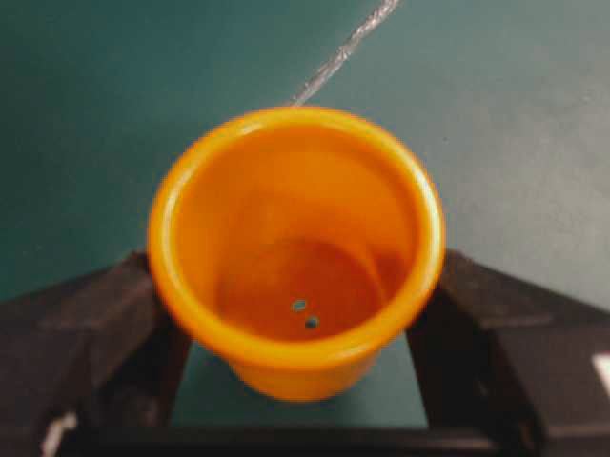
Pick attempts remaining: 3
Is the spot at 439,246 or is the spot at 597,293 the farther one from the camera? Answer: The spot at 597,293
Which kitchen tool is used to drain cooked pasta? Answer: A colander
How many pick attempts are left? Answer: 3 attempts
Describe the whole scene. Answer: An orange cup with its opening towards the camera is in the middle of the view, with a dark, blurry gripper jaw on each side. Behind it is a smooth surface that looks dark teal on the left and greyer on the right. A thin silvery strip runs from behind the cup towards the top edge.
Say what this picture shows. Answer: An orange cup, seen from its open end, sits between the dark jaws of a gripper above a green-grey surface.
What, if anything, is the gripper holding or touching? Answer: An orange cup appears to be between its jaws
